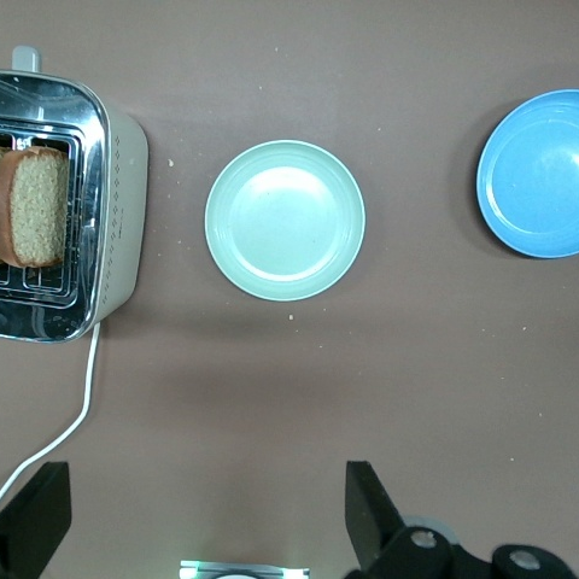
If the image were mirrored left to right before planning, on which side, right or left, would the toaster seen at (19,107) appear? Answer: right
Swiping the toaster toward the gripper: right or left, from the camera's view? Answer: right
